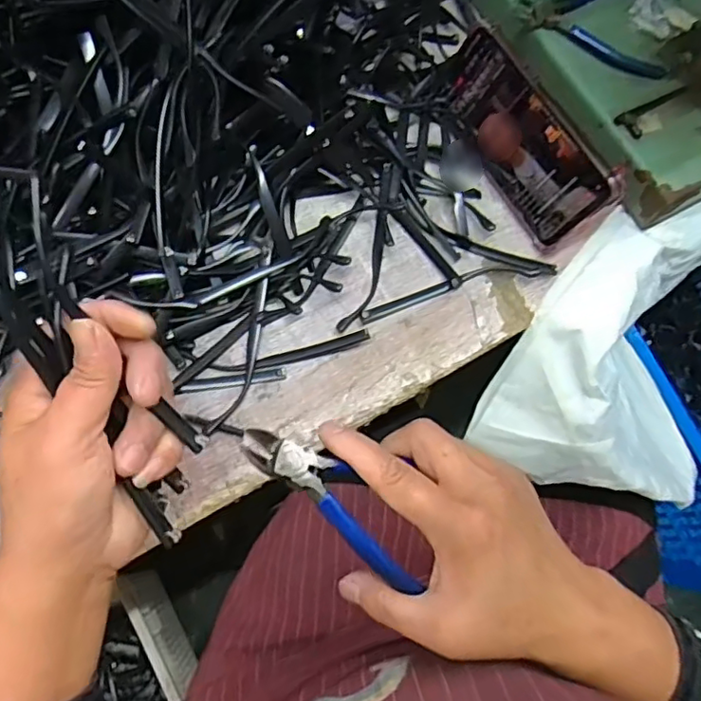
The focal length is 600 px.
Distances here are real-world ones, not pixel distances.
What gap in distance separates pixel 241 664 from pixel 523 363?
0.308m

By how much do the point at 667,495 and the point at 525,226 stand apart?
289 mm

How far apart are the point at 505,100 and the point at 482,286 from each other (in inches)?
5.43

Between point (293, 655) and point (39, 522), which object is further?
point (293, 655)

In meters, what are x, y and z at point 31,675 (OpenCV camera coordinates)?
(-0.125, 0.127, 0.233)

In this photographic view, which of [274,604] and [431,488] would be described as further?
[274,604]

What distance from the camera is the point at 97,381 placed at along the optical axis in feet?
0.782

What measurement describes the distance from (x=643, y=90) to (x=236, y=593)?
0.520 metres

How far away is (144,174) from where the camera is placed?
0.378m

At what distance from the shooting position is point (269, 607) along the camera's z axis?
0.470 metres

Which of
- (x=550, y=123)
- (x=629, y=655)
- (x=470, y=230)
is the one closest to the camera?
(x=629, y=655)

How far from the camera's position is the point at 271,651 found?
0.446 m

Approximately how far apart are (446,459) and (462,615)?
0.220 feet

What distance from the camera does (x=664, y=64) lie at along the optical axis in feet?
1.589

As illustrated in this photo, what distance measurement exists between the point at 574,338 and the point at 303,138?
0.816 feet

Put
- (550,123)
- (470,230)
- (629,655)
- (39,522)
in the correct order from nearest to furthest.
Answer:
(39,522) → (629,655) → (550,123) → (470,230)

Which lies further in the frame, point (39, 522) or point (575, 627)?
point (575, 627)

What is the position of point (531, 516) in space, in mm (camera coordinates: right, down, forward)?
(85, 78, 291)

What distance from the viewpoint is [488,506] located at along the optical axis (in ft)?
0.912

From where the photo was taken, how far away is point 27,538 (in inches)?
9.05

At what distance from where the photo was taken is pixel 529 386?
0.474 m

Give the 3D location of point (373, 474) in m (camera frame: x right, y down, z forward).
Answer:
(0.010, 0.057, 0.280)

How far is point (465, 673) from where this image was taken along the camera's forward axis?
27.7cm
